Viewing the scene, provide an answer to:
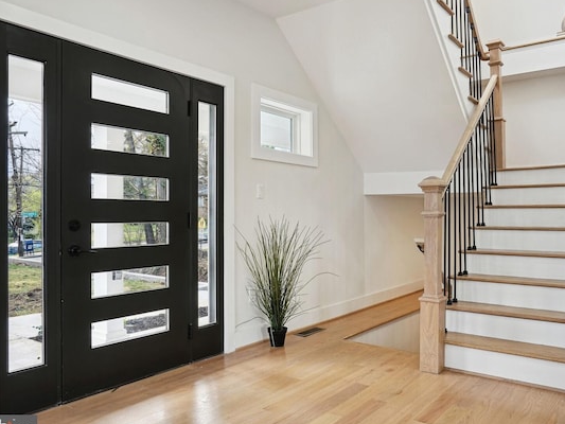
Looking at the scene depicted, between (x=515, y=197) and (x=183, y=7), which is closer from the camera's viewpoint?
(x=183, y=7)

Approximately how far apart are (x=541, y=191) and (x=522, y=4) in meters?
2.71

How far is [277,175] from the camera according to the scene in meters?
4.09

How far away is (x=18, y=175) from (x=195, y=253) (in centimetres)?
126

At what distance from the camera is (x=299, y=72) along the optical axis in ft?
14.3

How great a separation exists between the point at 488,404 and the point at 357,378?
0.79 metres

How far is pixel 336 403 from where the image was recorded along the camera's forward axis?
261cm

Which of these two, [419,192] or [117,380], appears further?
[419,192]

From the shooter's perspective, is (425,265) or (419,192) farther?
(419,192)

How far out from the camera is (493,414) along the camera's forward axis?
2397mm

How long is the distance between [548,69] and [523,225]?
209cm

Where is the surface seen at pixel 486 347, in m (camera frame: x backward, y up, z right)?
(-2.91, -0.85, 1.27)

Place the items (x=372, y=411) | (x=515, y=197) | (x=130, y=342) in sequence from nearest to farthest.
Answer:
1. (x=372, y=411)
2. (x=130, y=342)
3. (x=515, y=197)

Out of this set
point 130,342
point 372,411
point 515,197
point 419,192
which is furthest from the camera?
point 419,192

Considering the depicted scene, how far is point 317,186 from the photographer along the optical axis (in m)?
4.56

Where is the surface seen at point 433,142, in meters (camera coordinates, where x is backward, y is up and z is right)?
(-4.41, 0.65, 1.42)

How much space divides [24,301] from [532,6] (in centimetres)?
578

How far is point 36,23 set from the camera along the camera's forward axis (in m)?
2.54

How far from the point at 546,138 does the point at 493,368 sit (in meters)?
3.43

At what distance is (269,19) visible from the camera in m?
4.04

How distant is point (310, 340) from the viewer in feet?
12.9

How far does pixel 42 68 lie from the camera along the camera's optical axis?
2601mm

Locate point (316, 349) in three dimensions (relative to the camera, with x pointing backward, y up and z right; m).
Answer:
(-3.66, -1.06, 0.26)
